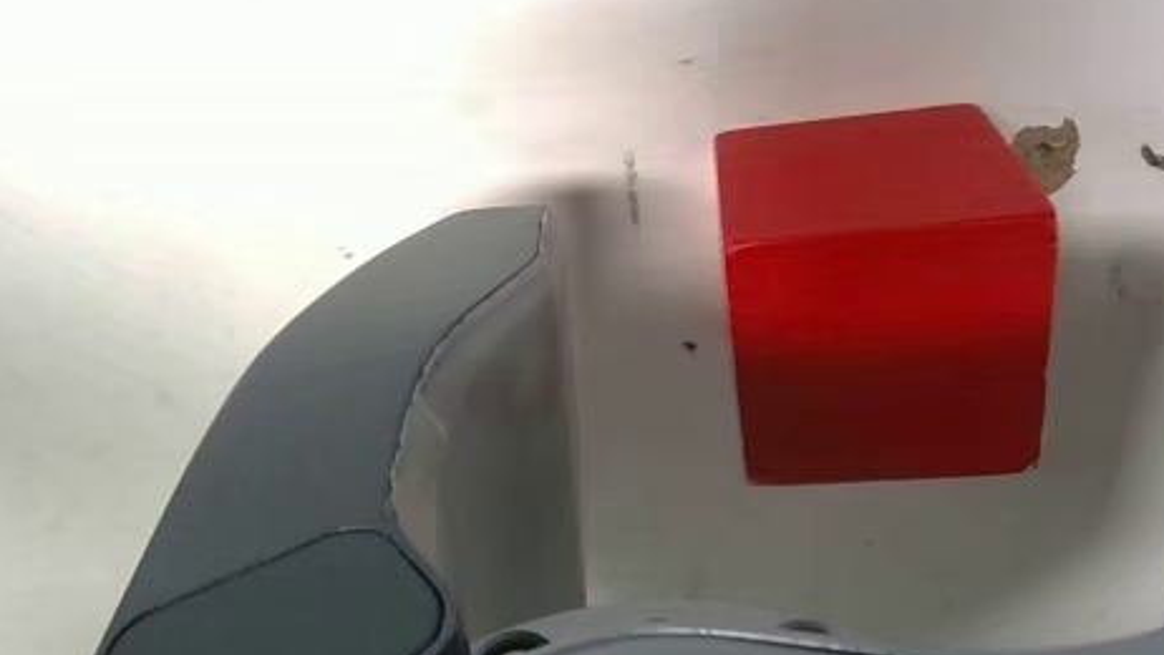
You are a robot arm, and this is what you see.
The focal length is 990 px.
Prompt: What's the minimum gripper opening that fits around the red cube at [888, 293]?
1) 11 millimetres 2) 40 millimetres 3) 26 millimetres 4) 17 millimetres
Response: 2)

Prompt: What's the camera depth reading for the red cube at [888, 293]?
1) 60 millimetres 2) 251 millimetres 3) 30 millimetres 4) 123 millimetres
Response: 4)

